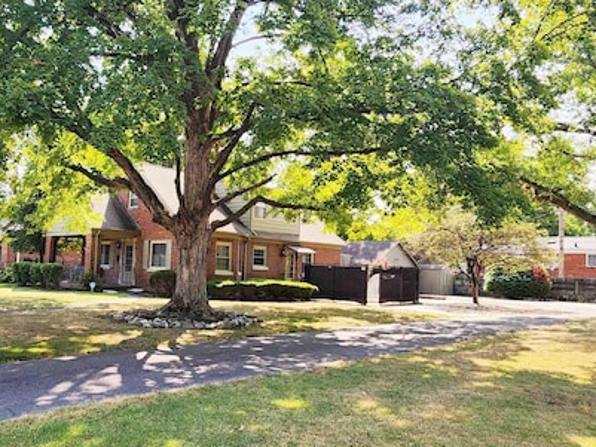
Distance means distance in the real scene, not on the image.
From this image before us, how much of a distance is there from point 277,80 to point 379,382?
793cm

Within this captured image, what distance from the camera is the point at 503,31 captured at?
13.9 meters

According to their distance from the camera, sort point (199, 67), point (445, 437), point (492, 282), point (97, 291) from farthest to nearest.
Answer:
point (492, 282), point (97, 291), point (199, 67), point (445, 437)

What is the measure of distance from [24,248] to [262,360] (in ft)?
76.3

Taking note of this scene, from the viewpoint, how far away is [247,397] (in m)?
6.19

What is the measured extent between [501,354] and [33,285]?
22.8 meters

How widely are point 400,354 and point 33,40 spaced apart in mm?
8919

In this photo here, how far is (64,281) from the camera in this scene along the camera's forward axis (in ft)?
85.4

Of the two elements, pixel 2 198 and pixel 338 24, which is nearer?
pixel 338 24

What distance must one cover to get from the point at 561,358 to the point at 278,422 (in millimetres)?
7282

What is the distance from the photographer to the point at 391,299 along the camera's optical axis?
84.7ft

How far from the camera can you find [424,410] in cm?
591

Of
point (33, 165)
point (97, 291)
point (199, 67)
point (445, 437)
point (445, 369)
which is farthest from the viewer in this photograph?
point (97, 291)

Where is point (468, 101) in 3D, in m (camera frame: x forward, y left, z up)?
(10.92, -3.37, 2.42)

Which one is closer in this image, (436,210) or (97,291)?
(436,210)

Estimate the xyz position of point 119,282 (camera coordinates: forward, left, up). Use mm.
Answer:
(25805, 8931, -2973)

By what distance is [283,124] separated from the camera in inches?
426

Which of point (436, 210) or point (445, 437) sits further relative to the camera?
point (436, 210)

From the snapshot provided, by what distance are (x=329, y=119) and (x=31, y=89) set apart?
5.51 meters

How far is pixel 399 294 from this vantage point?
26.2 m

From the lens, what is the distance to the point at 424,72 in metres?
11.1

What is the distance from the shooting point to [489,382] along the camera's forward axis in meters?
7.70

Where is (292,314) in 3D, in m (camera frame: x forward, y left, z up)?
(17.42, 0.22, -2.99)
